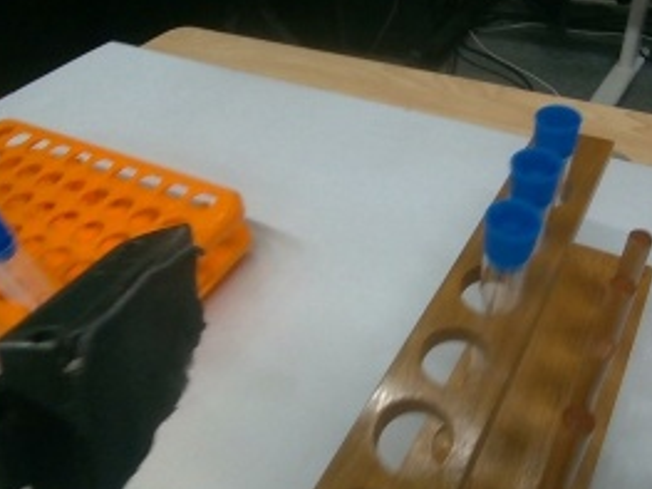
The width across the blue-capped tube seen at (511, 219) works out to 1.3cm.
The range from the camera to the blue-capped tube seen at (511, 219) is 16.0cm.
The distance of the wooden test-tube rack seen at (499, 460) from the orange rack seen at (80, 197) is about 27.2cm.
